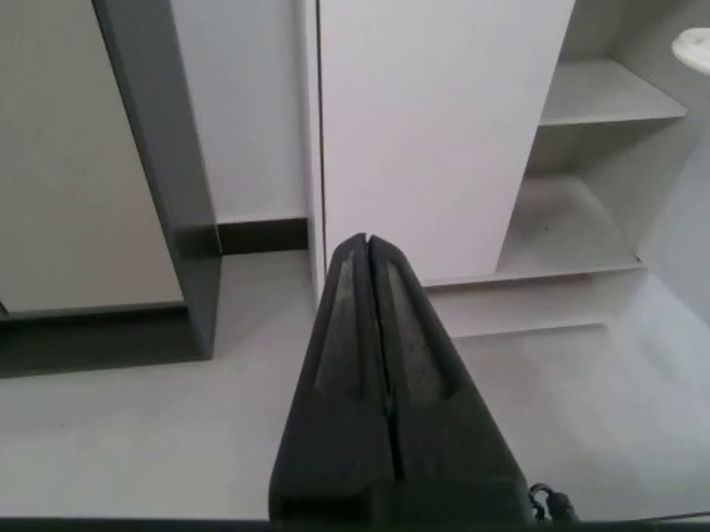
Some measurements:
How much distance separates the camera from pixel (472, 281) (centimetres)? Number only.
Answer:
65.3
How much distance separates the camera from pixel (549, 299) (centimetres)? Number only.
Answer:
77.0
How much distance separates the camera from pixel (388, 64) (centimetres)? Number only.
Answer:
44.6
